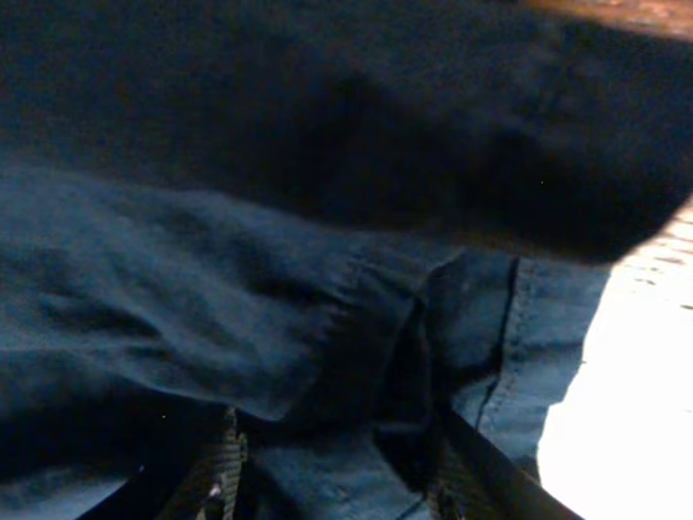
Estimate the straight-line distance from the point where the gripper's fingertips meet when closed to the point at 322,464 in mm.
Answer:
8

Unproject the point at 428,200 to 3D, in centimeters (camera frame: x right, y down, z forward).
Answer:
(1.6, -1.1, 9.1)

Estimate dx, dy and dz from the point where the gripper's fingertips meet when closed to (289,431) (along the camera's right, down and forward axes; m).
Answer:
(-0.008, 0.002, 0.004)

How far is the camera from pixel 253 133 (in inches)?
3.57

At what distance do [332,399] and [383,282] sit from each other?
0.087 ft

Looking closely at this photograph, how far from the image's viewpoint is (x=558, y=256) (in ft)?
0.293

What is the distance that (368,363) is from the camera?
9.5 centimetres

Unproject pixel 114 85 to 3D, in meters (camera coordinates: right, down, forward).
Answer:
(-0.045, -0.034, 0.089)

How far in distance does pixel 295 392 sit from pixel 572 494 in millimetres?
67

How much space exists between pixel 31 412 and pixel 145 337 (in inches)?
1.39

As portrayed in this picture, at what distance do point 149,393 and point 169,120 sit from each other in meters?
0.060

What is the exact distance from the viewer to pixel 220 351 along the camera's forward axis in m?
0.099

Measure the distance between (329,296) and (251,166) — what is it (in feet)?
0.099

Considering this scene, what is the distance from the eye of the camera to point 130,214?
9.4 cm

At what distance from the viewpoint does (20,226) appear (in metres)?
0.097

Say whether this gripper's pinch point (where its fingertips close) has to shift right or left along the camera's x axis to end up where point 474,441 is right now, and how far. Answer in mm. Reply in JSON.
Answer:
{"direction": "right", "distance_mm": 24}

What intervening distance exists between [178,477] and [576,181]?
3.21 inches

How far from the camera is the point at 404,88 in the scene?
0.087 meters

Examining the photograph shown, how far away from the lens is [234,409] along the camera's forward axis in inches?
3.94

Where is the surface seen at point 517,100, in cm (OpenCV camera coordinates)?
(3.1, -2.9, 8.5)

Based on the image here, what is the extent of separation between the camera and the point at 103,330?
100mm
